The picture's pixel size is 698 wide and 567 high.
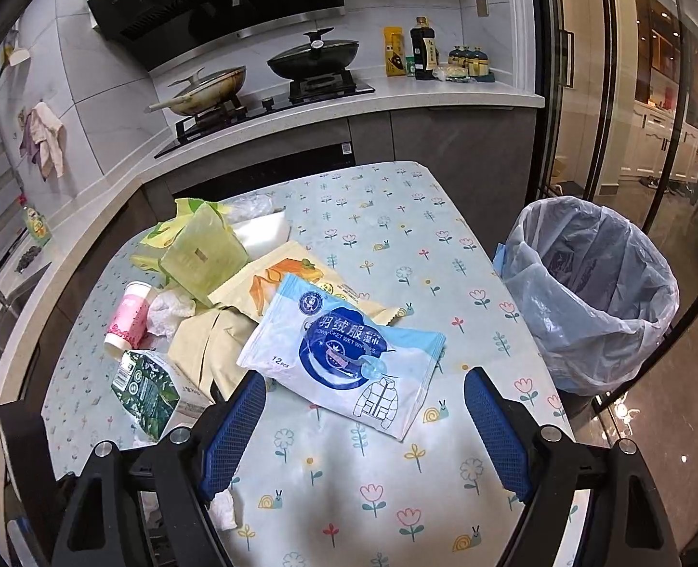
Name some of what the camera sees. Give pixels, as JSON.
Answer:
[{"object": "clear liner", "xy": [590, 300]}, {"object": "sink", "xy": [28, 290]}]

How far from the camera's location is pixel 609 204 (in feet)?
1.99

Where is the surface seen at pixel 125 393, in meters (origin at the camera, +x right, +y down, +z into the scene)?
(-0.217, 0.102, 0.213)

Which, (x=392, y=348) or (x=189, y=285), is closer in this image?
(x=392, y=348)

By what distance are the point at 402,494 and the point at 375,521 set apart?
27 mm

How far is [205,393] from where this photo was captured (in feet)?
0.70

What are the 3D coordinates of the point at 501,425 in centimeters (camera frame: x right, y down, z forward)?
(4.6, 4.3, 7.5)

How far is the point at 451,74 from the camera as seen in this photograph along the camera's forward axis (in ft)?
2.73

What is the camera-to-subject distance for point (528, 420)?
72 millimetres

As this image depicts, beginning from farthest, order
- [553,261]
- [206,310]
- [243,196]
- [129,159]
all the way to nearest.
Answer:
[129,159], [243,196], [553,261], [206,310]

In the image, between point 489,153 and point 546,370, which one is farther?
point 489,153

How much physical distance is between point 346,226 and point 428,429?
269 mm

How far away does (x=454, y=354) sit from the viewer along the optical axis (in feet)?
0.74

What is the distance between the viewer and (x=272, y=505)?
165mm

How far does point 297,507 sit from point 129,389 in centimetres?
19.0

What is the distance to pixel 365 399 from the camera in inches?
7.63

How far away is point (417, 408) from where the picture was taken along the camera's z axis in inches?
7.76

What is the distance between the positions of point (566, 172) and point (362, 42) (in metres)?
0.99
